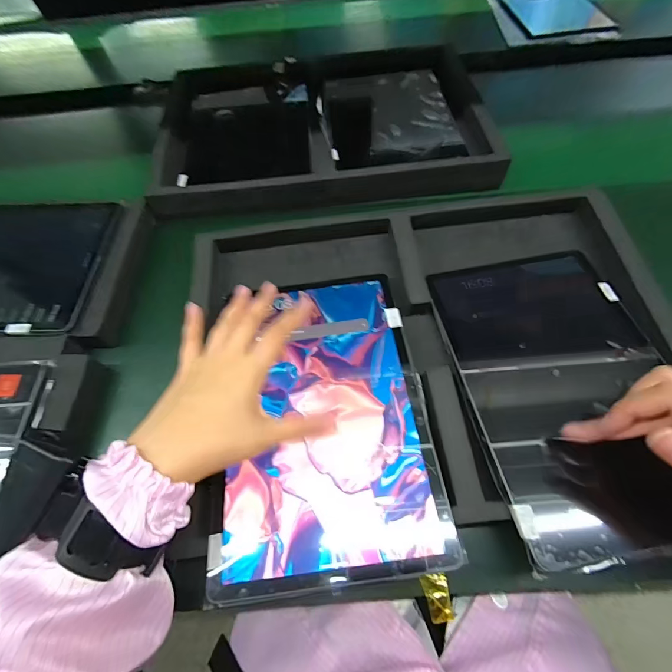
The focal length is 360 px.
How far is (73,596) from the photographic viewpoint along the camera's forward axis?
7.12 inches

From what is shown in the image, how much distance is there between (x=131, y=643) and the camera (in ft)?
0.656

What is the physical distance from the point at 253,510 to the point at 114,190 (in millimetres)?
746

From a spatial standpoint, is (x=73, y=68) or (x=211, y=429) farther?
(x=73, y=68)

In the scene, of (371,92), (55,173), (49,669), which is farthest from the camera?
(55,173)

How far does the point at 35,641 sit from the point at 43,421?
0.190 m

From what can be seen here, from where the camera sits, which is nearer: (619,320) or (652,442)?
(652,442)

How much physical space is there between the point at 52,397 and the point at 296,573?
0.257m

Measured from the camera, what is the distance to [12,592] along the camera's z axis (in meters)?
0.179

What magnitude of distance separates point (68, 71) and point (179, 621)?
1.352 metres

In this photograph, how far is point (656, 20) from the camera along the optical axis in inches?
43.49

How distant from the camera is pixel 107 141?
2.263 feet

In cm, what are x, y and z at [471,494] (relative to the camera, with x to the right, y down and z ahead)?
(9.8, 11.5, 25.8)

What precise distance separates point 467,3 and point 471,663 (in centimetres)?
143.3

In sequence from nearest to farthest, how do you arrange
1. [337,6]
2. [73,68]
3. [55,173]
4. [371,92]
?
[371,92] → [55,173] → [73,68] → [337,6]

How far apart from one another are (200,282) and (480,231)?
0.302 meters

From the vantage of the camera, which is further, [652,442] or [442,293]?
[442,293]

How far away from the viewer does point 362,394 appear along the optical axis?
0.971 feet

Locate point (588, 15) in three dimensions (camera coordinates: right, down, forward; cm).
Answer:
(45.5, -57.8, 64.2)

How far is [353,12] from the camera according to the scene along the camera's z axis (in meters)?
1.120

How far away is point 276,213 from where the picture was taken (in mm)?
407

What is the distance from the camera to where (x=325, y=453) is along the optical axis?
273mm

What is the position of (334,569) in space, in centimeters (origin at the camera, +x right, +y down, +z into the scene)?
(-0.1, 15.2, 23.2)
